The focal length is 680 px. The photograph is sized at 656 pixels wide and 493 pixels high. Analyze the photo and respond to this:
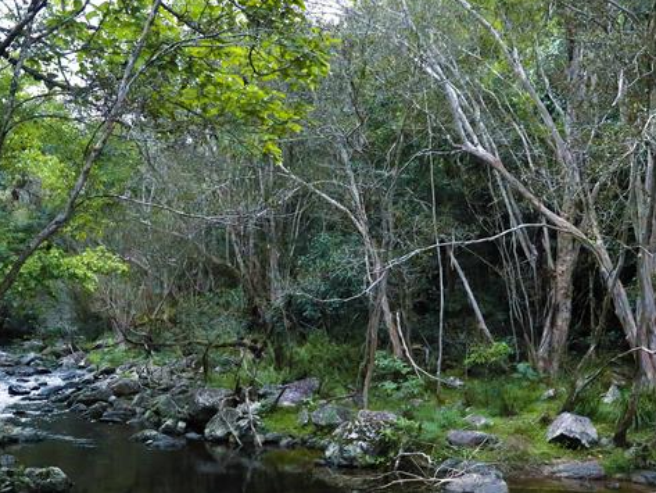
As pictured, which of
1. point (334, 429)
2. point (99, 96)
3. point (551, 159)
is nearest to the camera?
point (99, 96)

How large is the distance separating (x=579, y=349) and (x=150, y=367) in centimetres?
1169

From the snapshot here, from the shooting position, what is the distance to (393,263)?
9.95 metres

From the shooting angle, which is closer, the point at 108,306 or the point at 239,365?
the point at 239,365

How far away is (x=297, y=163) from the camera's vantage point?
17.5 m

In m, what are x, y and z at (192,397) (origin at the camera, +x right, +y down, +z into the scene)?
(-2.91, 3.24, 14.46)

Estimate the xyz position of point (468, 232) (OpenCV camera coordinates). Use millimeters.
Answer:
(3411, -339, 16809)

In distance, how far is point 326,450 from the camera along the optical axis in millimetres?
11509

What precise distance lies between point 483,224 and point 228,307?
24.9 ft

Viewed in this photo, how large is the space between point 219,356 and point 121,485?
24.2 ft

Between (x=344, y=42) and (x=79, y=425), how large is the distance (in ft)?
32.6

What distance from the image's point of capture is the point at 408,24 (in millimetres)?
12691

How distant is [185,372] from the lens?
18324 millimetres

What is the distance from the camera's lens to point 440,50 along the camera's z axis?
531 inches

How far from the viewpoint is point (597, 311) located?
1756 centimetres

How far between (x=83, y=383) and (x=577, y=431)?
14.5 m

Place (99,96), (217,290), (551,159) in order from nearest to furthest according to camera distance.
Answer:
(99,96)
(551,159)
(217,290)

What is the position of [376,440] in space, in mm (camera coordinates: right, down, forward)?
(777, 3129, 11033)

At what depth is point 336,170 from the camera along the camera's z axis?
1609 centimetres

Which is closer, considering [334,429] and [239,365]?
[334,429]

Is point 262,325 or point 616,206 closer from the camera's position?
point 616,206

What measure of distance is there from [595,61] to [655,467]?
6.21m

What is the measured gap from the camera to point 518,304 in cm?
1650
